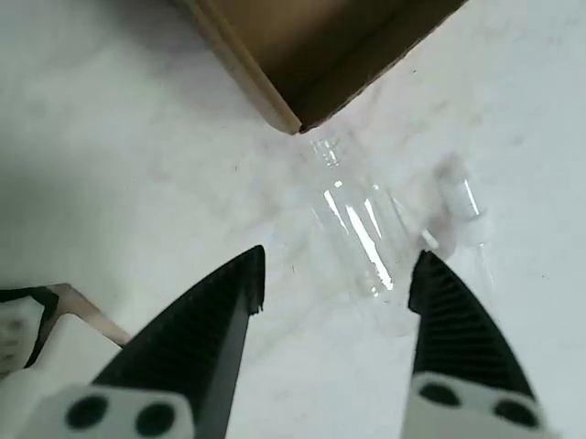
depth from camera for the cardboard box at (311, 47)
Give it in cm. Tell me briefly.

Looking through the camera, the cardboard box at (311, 47) is about 20.8 centimetres away.

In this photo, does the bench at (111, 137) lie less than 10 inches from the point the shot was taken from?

yes

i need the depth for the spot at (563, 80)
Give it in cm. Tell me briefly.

The spot at (563, 80) appears at a camera distance of 25.2 centimetres.

